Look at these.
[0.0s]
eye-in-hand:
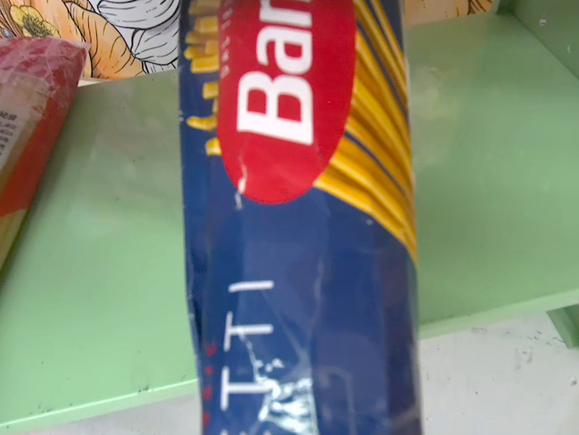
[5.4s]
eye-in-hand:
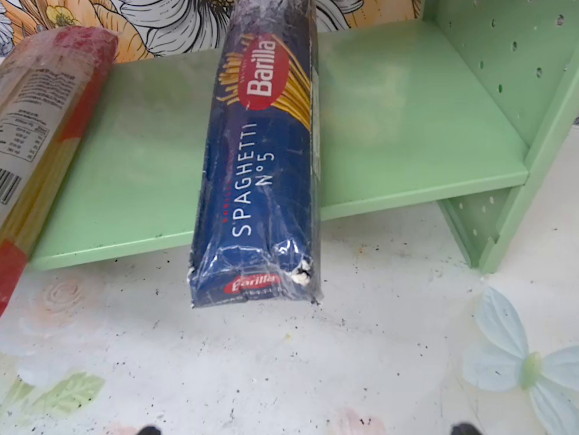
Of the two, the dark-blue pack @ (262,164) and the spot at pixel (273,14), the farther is the spot at pixel (273,14).
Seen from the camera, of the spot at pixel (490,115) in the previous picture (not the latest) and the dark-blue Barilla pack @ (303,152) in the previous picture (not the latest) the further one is the spot at pixel (490,115) in the previous picture (not the latest).
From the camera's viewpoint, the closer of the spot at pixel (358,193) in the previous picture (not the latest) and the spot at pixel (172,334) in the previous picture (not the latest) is the spot at pixel (358,193) in the previous picture (not the latest).
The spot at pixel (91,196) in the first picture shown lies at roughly 205 mm from the camera.
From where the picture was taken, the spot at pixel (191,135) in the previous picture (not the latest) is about 75 mm away.
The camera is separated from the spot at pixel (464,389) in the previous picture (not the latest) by 249 mm.
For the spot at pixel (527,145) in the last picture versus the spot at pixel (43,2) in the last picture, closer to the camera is the spot at pixel (527,145) in the last picture.
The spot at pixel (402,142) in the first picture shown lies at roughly 75 mm from the camera.
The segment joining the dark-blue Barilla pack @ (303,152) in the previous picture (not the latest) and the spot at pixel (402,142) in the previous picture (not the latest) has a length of 21 mm.
